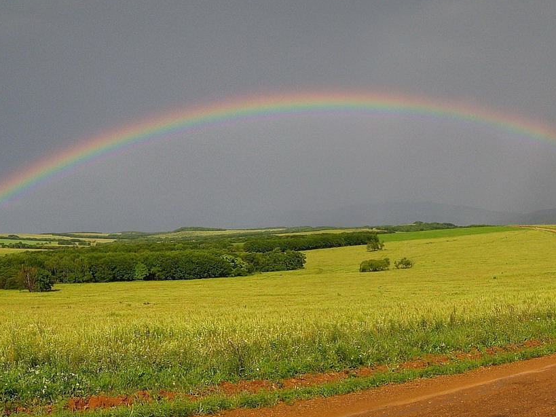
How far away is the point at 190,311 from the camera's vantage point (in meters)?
34.5

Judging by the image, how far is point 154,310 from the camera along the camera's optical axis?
3888 centimetres

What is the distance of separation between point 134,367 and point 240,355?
8.85ft

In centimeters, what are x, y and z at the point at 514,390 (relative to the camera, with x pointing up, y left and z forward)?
(-403, -521, 1011)

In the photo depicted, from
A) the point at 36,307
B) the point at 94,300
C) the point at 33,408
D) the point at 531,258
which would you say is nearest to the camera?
the point at 33,408

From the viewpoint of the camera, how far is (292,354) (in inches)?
548

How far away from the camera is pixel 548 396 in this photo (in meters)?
9.51

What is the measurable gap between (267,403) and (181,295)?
53091 millimetres

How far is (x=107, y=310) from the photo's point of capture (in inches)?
1538

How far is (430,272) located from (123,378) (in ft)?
195

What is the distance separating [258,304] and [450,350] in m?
25.4

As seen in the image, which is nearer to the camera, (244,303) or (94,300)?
(244,303)

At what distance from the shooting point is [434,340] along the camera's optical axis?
1489 cm

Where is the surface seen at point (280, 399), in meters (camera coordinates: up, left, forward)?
(-4.21, -0.08, 10.78)

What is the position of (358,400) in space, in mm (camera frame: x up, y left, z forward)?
(-4181, -1767, 10414)

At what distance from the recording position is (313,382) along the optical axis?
1216 cm

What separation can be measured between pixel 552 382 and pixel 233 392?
7400 mm

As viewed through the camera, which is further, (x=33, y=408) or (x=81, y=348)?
(x=81, y=348)

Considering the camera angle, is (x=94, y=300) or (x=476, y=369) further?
(x=94, y=300)

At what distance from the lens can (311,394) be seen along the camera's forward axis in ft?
35.7

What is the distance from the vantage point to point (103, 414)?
1010 centimetres

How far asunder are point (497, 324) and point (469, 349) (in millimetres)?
3560

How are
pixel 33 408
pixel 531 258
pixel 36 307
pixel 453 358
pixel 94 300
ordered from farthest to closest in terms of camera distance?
pixel 531 258 → pixel 94 300 → pixel 36 307 → pixel 453 358 → pixel 33 408
